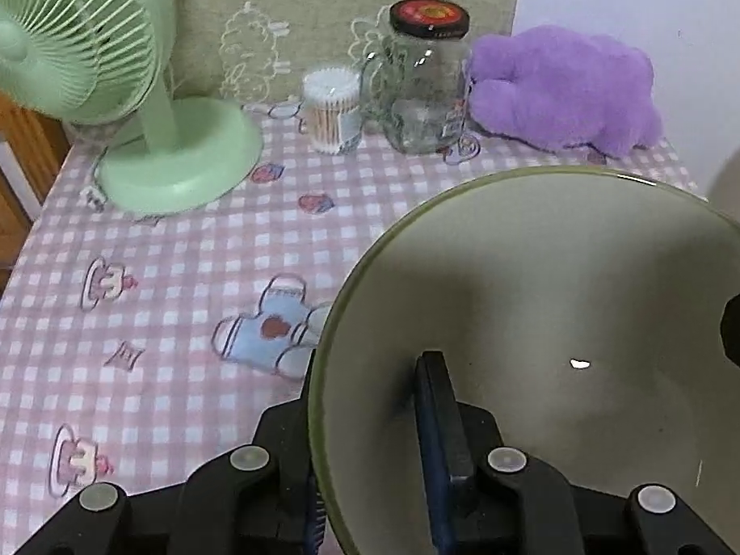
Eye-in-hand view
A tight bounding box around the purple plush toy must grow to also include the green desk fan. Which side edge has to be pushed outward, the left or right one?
left
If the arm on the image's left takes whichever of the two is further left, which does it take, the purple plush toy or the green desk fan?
the green desk fan
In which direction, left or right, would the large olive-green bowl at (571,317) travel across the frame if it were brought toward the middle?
left
